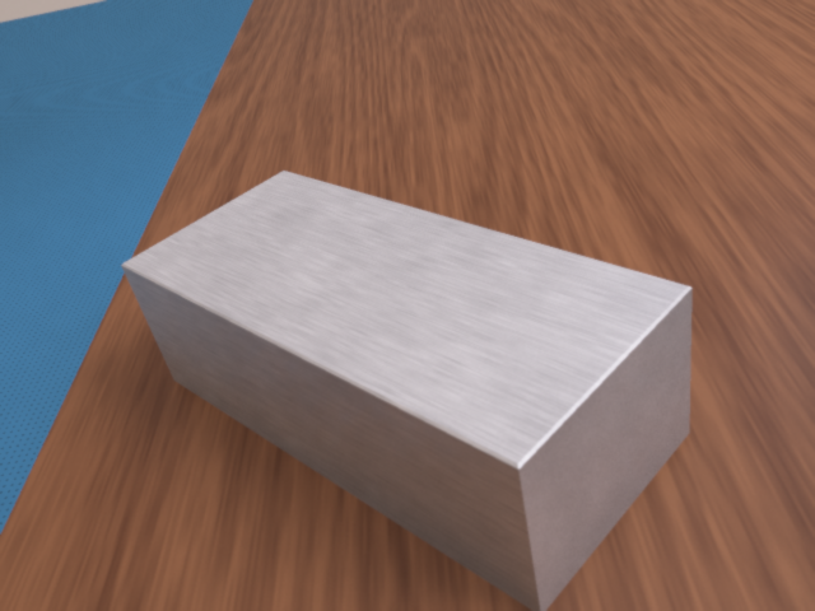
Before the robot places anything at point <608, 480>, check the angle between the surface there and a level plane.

90 degrees.

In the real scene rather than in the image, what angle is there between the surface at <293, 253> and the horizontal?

0 degrees.

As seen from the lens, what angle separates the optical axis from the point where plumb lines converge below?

56 degrees.

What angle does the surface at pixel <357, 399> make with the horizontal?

90 degrees.

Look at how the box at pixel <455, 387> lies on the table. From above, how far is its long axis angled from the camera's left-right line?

43 degrees.

